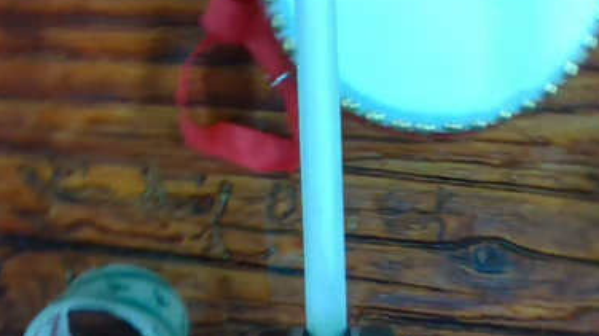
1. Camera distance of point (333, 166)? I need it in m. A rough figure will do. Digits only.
0.17
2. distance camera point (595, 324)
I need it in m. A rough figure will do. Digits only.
0.46
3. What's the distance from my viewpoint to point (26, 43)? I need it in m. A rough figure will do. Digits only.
0.45
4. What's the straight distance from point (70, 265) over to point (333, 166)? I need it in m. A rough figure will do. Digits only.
0.35
